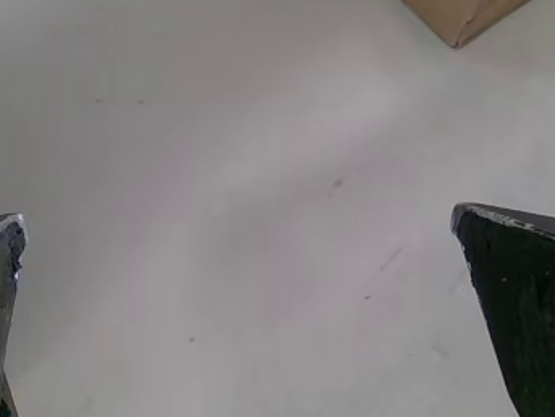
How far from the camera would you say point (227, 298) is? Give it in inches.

6.4 inches from the camera.

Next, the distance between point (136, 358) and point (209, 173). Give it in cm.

Roughly 5.4 centimetres in a straight line.

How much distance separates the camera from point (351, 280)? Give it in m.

That's 0.154 metres.

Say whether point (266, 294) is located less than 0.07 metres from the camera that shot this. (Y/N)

N

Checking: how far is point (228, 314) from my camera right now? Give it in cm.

Roughly 16.1 centimetres.

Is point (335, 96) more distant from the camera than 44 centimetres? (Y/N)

N

